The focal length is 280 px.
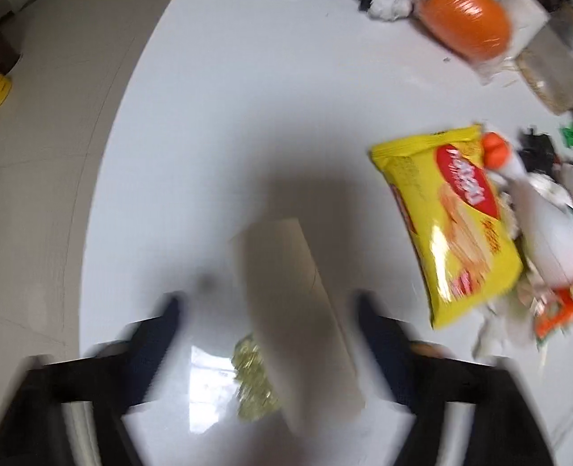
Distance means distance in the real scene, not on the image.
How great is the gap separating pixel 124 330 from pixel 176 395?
0.050 meters

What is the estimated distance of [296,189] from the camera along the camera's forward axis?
6.26 inches

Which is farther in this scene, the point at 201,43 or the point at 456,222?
the point at 201,43

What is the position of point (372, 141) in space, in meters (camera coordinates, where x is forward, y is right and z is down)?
(0.170, 0.058, -0.060)

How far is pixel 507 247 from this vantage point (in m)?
0.132

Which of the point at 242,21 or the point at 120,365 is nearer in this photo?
the point at 120,365

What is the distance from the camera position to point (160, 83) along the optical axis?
168mm

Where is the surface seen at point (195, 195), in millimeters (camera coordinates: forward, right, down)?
(154, -53, -22)

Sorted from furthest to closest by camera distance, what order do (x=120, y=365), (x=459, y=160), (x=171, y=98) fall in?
(x=171, y=98) > (x=459, y=160) > (x=120, y=365)

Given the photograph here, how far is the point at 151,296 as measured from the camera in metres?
0.141

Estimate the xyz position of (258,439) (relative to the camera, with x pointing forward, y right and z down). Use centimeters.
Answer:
(12.9, -1.5, 12.4)

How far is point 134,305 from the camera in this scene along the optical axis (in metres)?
0.139

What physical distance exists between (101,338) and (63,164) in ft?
3.928

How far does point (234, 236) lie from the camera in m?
0.149

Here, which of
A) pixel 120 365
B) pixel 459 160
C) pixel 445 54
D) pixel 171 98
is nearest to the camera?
pixel 120 365

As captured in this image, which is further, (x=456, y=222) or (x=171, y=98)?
(x=171, y=98)

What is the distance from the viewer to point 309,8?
0.196m

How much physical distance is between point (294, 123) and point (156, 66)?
0.407 ft

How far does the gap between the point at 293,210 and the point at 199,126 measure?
8.3cm

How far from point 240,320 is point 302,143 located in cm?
11.2

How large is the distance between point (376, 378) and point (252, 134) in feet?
0.553

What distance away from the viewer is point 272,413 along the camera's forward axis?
13.4 centimetres

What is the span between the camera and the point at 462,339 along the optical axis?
0.149 m
